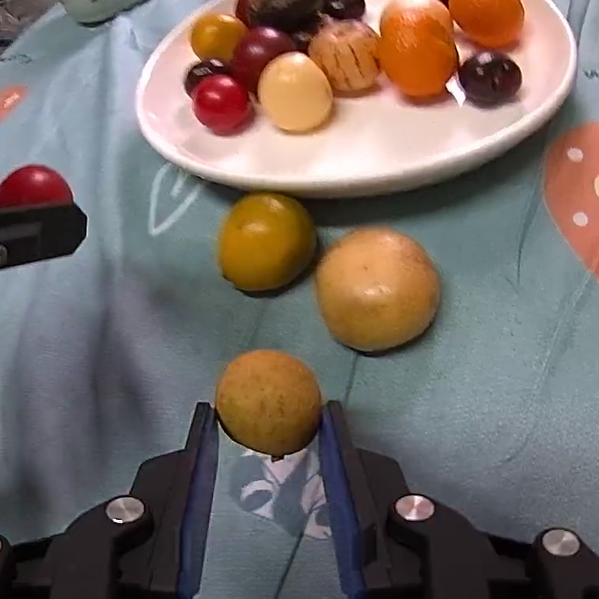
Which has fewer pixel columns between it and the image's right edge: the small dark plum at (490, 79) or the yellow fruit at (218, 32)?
The small dark plum
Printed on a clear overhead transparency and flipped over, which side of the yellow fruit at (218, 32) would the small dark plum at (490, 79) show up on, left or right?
Left
